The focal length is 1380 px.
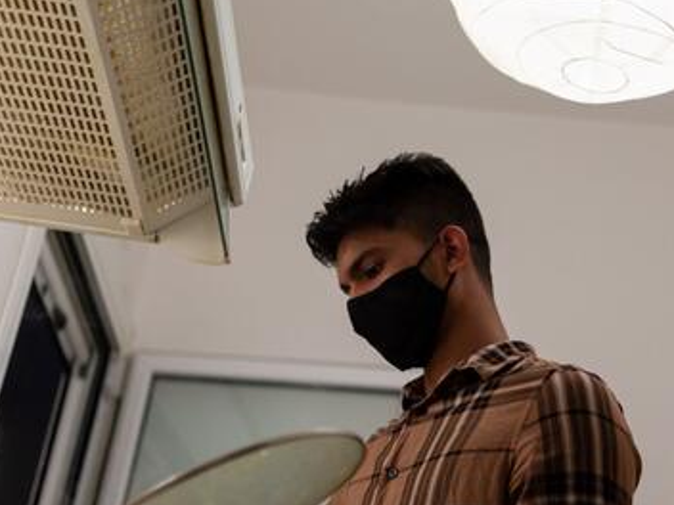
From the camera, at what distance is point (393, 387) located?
345 cm

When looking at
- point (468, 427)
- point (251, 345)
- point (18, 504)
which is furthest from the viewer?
point (251, 345)

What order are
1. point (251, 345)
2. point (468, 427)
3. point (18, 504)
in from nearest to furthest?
point (468, 427) < point (18, 504) < point (251, 345)

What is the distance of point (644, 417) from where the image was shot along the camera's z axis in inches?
136

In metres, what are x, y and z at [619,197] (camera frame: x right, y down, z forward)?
(0.79, -0.15, 3.80)

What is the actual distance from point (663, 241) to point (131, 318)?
1.44 m

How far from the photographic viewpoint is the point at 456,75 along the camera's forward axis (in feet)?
12.7

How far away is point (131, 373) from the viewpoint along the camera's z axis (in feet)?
11.5

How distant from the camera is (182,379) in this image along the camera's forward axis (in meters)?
3.52

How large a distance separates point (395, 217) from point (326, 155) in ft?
6.26

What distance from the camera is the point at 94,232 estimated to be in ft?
6.50

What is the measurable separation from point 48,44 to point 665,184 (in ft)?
8.15

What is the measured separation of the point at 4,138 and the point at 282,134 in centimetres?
216

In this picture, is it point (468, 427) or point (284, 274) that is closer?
point (468, 427)

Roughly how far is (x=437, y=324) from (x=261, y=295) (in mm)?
1777

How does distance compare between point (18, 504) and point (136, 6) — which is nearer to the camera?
point (136, 6)

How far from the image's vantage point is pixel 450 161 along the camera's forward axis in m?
3.86

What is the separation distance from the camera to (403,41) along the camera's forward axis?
3.78 metres

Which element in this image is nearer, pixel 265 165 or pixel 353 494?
pixel 353 494

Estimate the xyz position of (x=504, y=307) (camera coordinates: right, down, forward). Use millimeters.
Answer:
(442, 144, 3616)

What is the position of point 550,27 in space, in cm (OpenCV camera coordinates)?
(35, -37, 224)

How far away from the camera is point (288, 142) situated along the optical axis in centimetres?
394

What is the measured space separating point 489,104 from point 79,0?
2.45 m
